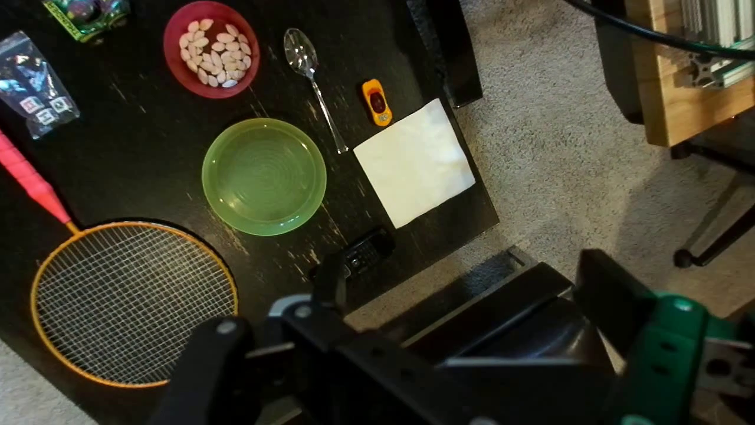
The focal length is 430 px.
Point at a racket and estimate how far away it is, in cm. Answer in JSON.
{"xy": [135, 301], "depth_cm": 70.1}
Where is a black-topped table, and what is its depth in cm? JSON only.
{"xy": [147, 159], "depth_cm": 64.3}
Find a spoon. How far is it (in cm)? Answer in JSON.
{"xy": [312, 82], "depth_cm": 65.8}
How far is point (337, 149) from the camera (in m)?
0.70
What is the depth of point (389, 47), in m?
0.67
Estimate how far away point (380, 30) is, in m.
0.66
